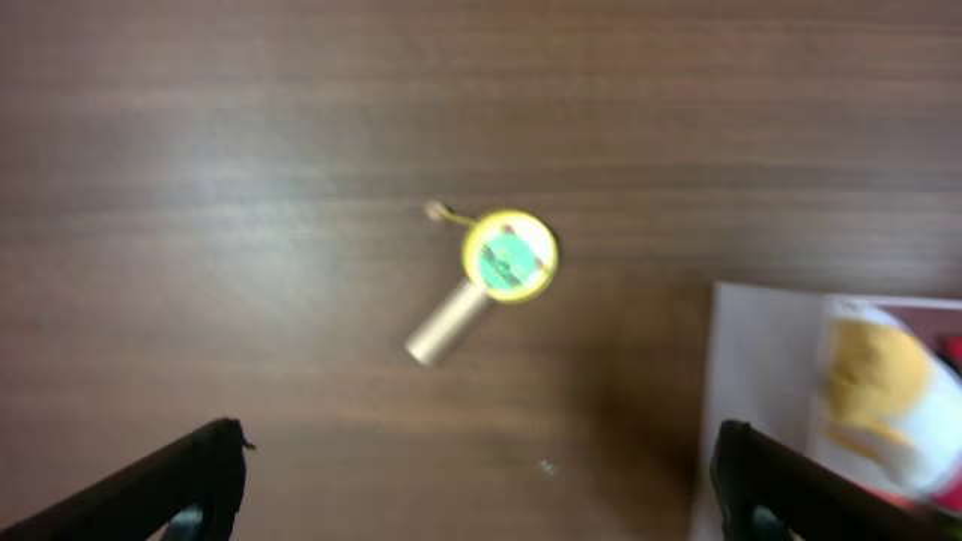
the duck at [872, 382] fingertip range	18.2 cm.
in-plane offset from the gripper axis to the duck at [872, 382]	15.4 cm right; 5.1 cm down.
